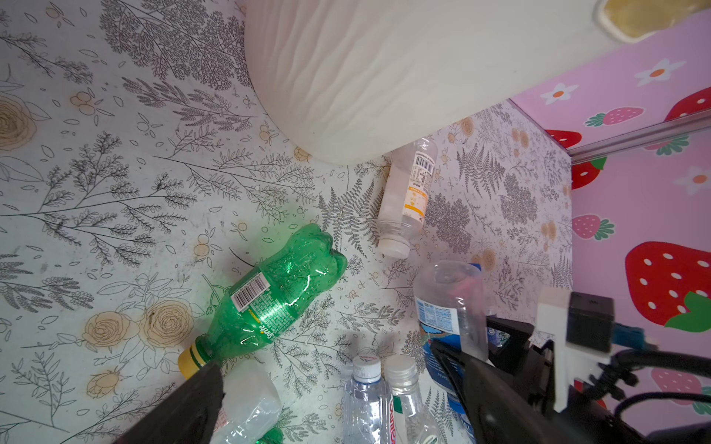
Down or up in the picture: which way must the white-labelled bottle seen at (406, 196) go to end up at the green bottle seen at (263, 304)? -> Down
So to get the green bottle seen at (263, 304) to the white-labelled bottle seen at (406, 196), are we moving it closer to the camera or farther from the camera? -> Farther
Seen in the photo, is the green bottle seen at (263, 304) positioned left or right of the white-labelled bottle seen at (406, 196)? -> Left
